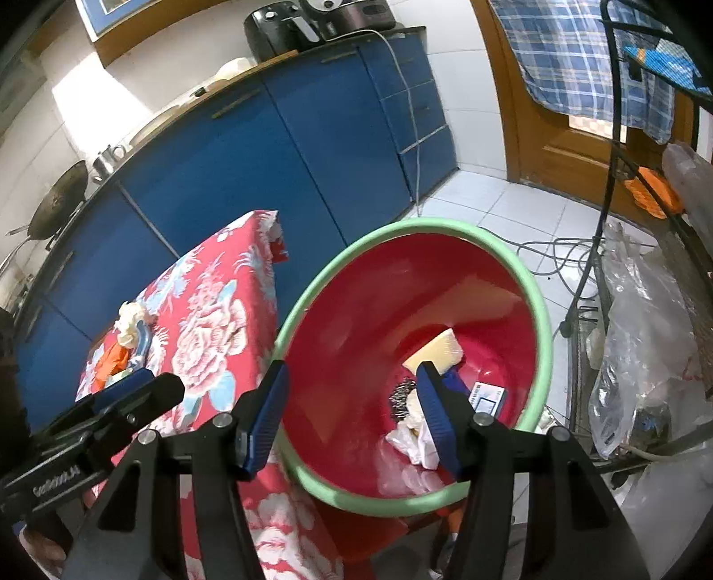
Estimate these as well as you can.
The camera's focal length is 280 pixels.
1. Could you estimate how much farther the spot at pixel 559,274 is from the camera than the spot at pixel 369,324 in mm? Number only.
377
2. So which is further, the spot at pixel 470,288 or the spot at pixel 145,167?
spot at pixel 145,167
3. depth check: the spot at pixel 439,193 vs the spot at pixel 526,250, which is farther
spot at pixel 439,193
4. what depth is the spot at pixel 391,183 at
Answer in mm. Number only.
1034
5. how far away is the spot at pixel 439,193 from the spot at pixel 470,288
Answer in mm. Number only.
1066
